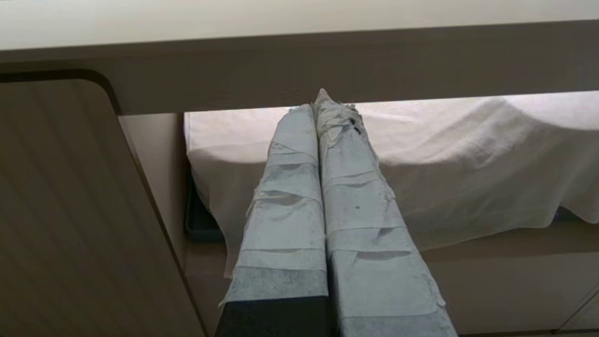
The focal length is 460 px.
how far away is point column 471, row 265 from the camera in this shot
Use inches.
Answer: 34
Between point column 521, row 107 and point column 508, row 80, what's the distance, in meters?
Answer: 0.27
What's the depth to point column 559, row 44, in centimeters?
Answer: 45
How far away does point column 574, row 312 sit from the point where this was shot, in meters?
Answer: 1.08
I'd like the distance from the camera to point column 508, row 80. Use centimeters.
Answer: 49
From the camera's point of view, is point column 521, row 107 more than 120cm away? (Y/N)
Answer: N
